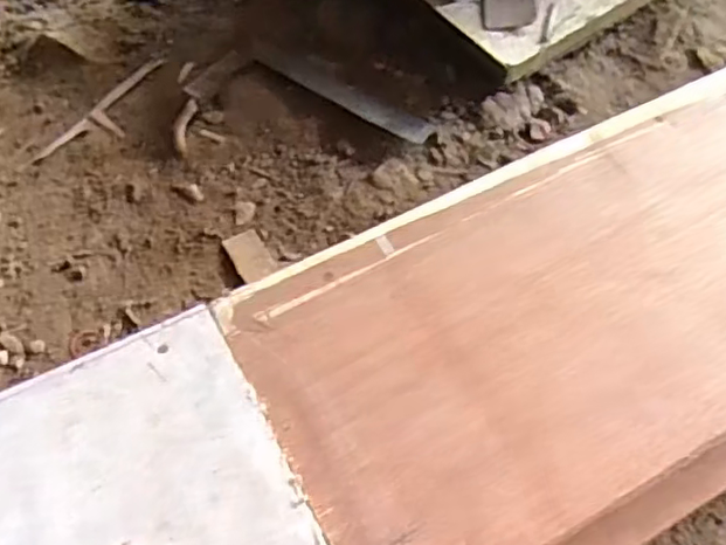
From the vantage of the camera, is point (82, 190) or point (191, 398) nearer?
point (191, 398)

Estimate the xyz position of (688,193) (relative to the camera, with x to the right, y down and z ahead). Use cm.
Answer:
(24.5, -6.0, 55.7)

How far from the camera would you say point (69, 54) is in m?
0.833

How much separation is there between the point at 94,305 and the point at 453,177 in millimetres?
366

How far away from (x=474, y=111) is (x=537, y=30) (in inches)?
3.88

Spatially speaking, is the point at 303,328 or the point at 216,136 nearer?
the point at 303,328

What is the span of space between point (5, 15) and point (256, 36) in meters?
0.298

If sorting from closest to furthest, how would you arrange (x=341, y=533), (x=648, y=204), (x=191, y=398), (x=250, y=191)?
(x=341, y=533)
(x=191, y=398)
(x=648, y=204)
(x=250, y=191)

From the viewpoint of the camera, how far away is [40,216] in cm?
73.7

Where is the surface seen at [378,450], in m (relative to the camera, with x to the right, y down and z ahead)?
(0.009, 0.111, 0.458)

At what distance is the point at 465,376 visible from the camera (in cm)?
47.9

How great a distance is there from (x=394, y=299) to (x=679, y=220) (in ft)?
0.732

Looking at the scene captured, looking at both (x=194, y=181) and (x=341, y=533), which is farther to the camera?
(x=194, y=181)

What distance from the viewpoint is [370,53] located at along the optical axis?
2.651ft

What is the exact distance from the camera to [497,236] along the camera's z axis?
530mm

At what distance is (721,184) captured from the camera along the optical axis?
563 mm

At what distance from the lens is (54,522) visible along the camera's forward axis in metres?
0.428

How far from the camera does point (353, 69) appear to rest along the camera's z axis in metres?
0.796

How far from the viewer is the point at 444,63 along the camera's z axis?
78.3 centimetres

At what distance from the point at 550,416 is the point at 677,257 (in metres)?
0.160

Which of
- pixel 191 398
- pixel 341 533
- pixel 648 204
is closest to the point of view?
pixel 341 533

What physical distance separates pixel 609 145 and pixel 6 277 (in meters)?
0.558

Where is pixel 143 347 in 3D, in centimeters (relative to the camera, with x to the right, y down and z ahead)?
(-14.6, 5.0, 49.1)
